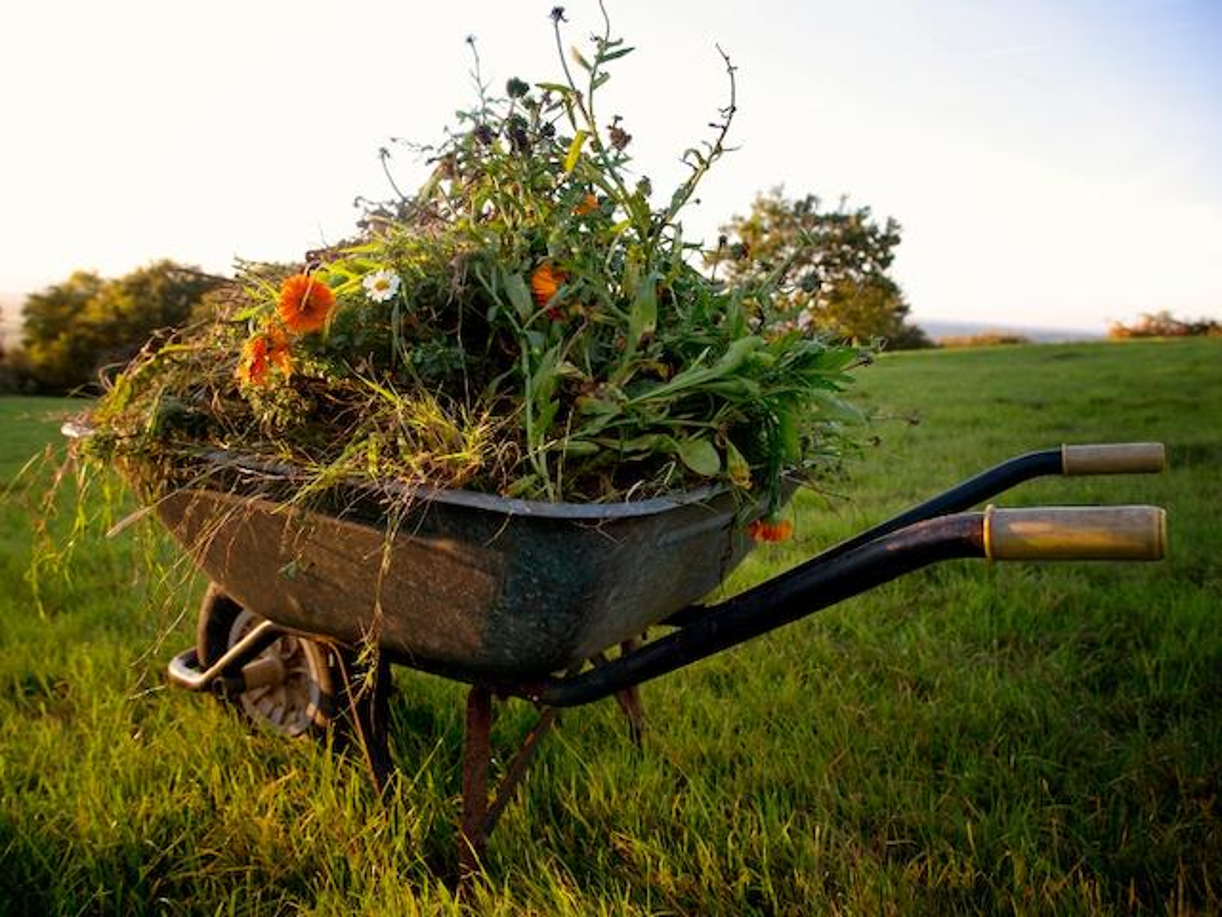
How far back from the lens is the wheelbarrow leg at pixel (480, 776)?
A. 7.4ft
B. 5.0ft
B
